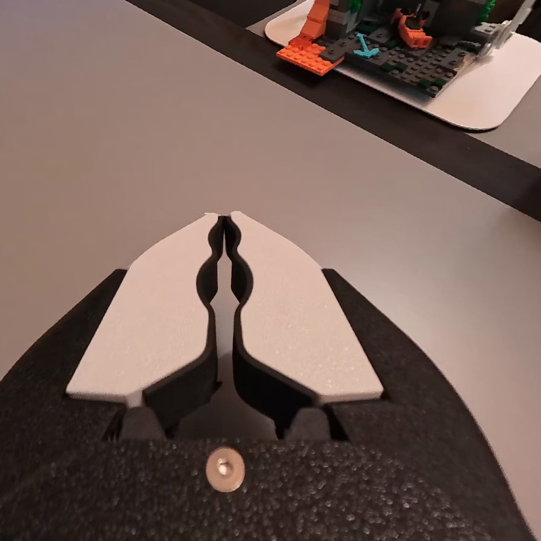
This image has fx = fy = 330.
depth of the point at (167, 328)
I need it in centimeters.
Around 7.6 cm
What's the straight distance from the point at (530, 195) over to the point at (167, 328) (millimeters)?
Around 258 mm
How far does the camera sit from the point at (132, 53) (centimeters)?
Around 27.6 cm
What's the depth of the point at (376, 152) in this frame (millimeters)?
Around 244 mm
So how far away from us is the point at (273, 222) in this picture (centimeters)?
Around 20.6 cm
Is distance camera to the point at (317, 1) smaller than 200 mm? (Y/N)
N
